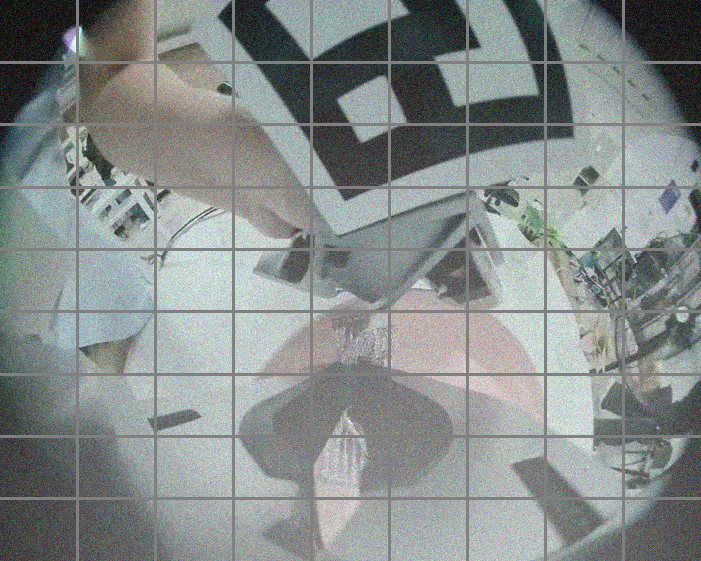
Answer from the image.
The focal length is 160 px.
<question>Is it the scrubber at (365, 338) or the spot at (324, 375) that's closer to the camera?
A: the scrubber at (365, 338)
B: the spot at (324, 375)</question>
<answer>B</answer>
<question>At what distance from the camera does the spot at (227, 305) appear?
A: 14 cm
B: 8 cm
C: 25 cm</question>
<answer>A</answer>
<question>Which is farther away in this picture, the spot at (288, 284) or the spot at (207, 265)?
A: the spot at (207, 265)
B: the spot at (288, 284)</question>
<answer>A</answer>
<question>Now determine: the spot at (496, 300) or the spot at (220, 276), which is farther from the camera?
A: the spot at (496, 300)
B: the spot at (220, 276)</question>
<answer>B</answer>
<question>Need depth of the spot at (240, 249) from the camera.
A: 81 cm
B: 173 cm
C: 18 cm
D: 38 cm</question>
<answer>C</answer>
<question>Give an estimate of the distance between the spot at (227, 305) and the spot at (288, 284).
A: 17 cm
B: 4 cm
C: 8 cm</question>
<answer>C</answer>
